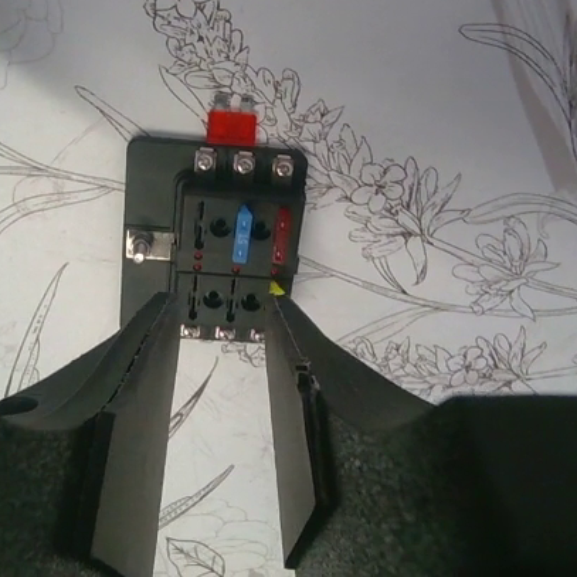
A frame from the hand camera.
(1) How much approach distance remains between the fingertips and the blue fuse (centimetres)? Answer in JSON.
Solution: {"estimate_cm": 5.1}
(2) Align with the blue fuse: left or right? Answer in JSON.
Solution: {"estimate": "right"}
